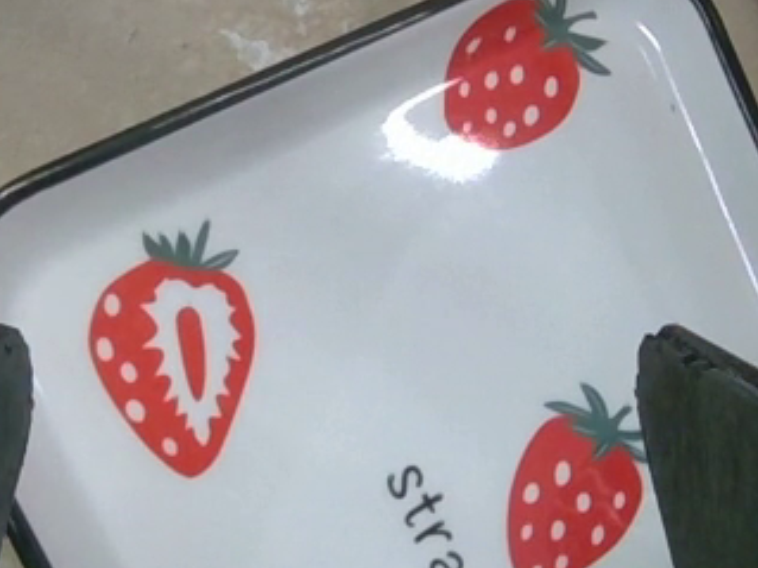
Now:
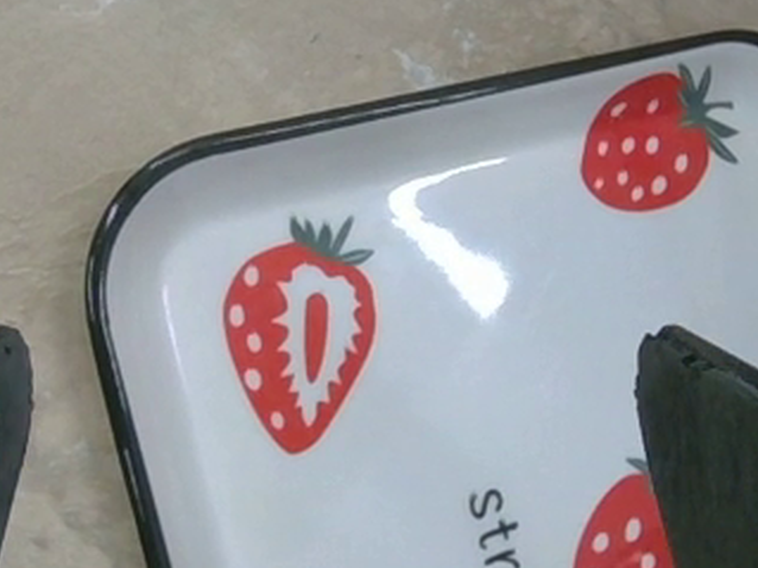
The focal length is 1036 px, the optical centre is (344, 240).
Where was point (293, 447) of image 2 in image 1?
[191, 470]
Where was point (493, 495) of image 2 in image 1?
[411, 472]
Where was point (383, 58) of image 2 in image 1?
[211, 41]
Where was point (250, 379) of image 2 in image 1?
[132, 410]
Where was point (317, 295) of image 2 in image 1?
[186, 310]
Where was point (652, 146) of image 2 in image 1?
[517, 76]
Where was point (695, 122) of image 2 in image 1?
[558, 41]
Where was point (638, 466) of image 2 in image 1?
[557, 409]
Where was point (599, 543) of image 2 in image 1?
[530, 493]
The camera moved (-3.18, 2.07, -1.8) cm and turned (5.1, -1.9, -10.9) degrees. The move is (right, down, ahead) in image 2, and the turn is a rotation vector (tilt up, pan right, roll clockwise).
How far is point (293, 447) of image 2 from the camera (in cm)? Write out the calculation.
In image 1: (191, 470)
Lens distortion: small
With the camera's turn undone = (191, 470) rotated by (-5.1, 1.9, 10.9) degrees = (172, 536)
Disparity in x = 172 − 293 = -121 px
Pixels from centre = 172 − 344 = -172 px
Depth = (focal length × move right − pixels from centre × move ahead) / disparity = (1036 × (-3.18) − (-172) × (-1.8)) / (-121) = (-3294.48 − 309.6) / (-121) = -3604.08 / (-121) = 29.8 cm
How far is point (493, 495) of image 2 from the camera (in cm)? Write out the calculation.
In image 1: (411, 472)
Lens distortion: small
With the camera's turn undone = (411, 472) rotated by (-5.1, 1.9, 10.9) degrees = (392, 583)
Disparity in x = 392 − 493 = -101 px
Pixels from centre = 392 − 344 = 48 px
Depth = (focal length × move right − pixels from centre × move ahead) / disparity = (1036 × (-3.18) − 48 × (-1.8)) / (-101) = (-3294.48 − (-86.4)) / (-101) = -3208.08 / (-101) = 31.8 cm
